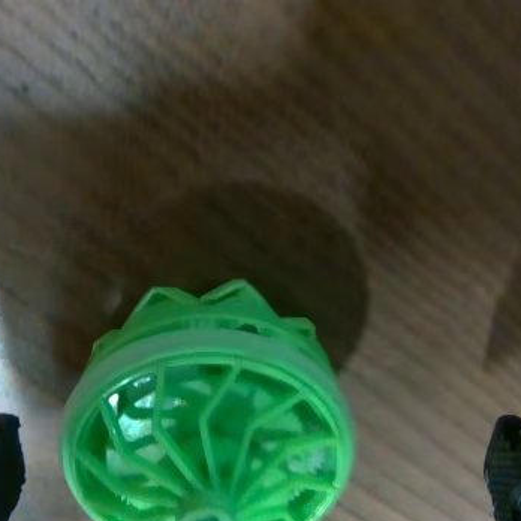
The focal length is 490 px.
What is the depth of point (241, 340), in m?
0.08
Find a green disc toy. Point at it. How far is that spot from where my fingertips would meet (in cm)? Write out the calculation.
Where the fingertips would meet: at (242, 442), depth ≈ 9.5 cm
Green disc toy: at (208, 434), depth ≈ 7.9 cm
Ahead = object depth − fingertip depth = 7.9 − 9.5 = -1.6 cm
Right of the fingertips ≈ -0.5 cm
Down from the fingertips ≈ -0.7 cm
Straight-line distance = √(ahead² + right² + down²) = √((-1.6)² + (-0.5)² + (-0.7)²) = 1.8 cm
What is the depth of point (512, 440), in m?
0.09
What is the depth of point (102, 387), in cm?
7.7
